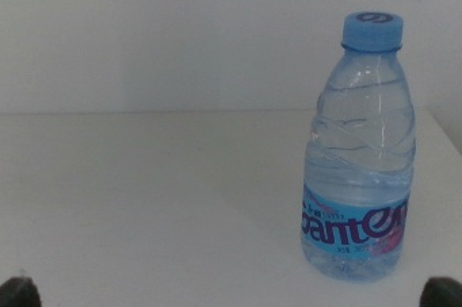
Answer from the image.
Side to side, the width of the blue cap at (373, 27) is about 3.1 cm.
